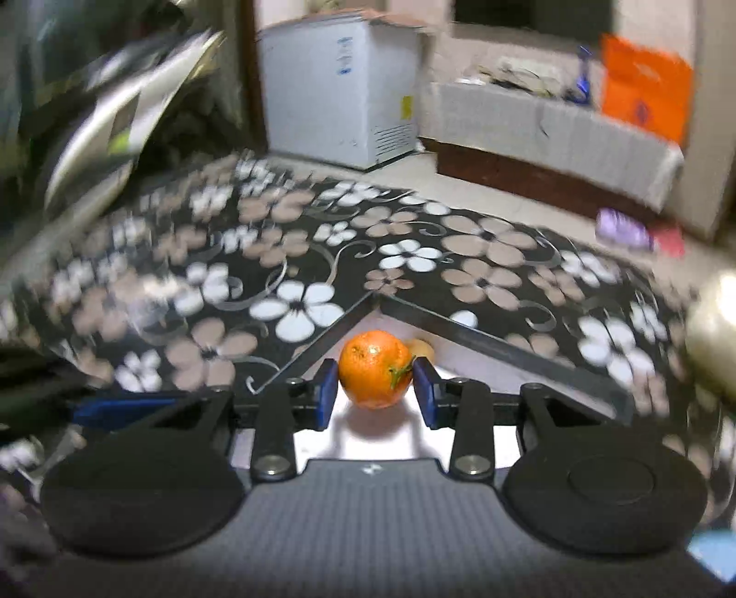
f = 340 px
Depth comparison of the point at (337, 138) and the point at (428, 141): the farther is the point at (428, 141).
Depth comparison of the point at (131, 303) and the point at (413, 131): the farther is the point at (413, 131).
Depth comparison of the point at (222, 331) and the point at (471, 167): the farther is the point at (471, 167).
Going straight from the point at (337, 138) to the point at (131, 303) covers 5.5 feet.
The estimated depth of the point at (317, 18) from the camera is 4.4 feet.
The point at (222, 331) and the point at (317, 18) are 5.9 feet apart.
